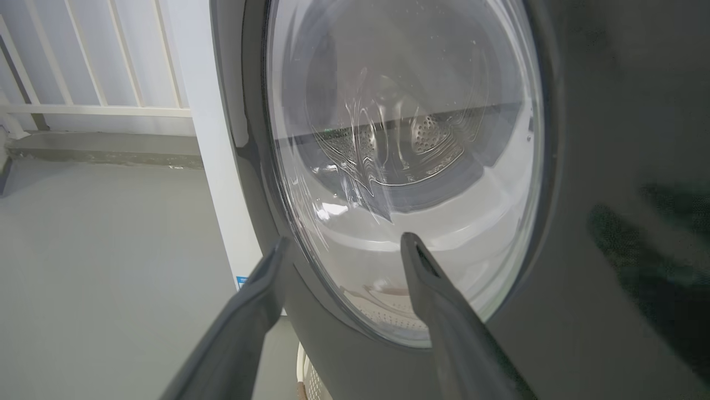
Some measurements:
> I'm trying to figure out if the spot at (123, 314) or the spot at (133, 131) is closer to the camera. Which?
The spot at (123, 314)
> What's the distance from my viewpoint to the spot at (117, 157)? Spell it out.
One hundred seventeen centimetres
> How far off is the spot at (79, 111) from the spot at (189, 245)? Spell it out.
One hundred three centimetres
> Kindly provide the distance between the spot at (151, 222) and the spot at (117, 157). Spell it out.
Fifty-six centimetres
